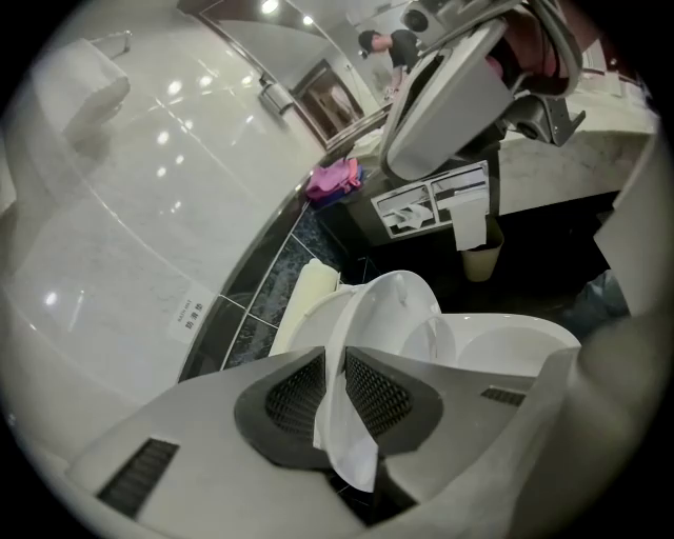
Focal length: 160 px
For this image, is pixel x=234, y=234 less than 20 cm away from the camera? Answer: no
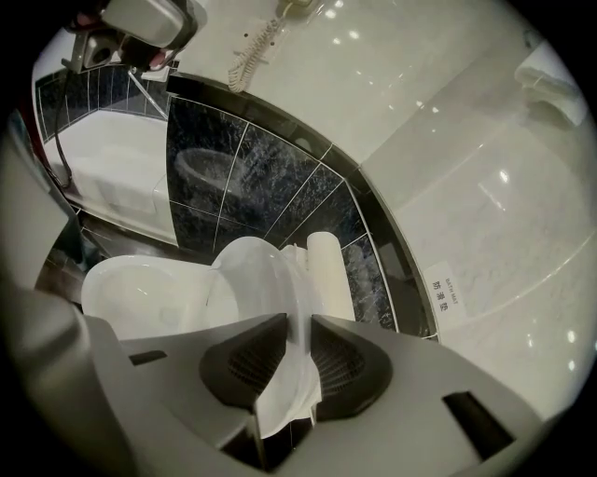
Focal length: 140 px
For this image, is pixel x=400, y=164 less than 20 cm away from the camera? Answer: no
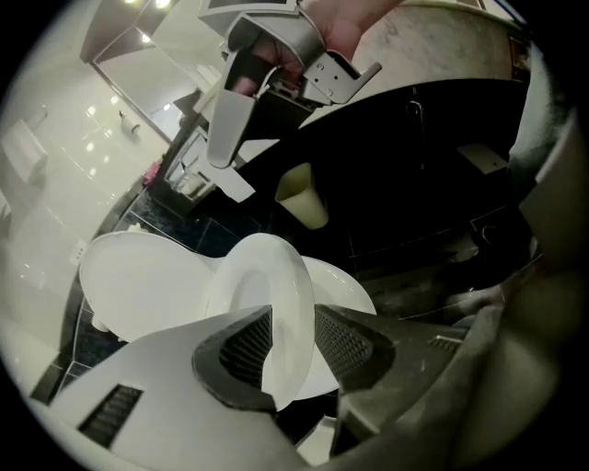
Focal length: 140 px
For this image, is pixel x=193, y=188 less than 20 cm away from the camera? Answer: no
